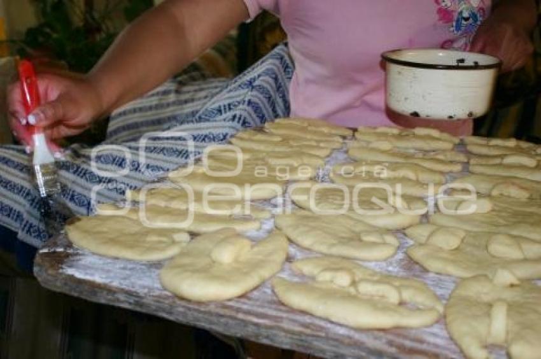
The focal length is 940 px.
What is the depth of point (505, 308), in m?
0.92
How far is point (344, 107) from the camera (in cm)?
148.9
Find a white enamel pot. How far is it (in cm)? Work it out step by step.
Position in the image: (440, 83)
Endpoints: (385, 80), (494, 85)
Size in the image = sqrt((494 - 385)^2 + (85 - 80)^2) = 109 px
Physical size ≈ 14.5 cm
Distance from the camera = focal length * physical size / size in the image = 940 * 14.5 / 109 = 125.0 cm
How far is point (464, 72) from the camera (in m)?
1.21
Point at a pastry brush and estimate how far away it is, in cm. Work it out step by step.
Position in the image: (42, 156)
Endpoints: (23, 60), (56, 232)
Size in the image = sqrt((56 - 23)^2 + (232 - 60)^2) = 175 px
Physical size ≈ 20.7 cm
Distance from the camera = focal length * physical size / size in the image = 940 * 20.7 / 175 = 111.2 cm
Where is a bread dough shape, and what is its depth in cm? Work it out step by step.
Position in the image: (358, 295)
Endpoints: (272, 281), (442, 310)
Size in the image = sqrt((442 - 272)^2 + (310 - 281)^2) = 172 px
Physical size ≈ 16.8 cm
Distance from the camera = focal length * physical size / size in the image = 940 * 16.8 / 172 = 91.8 cm
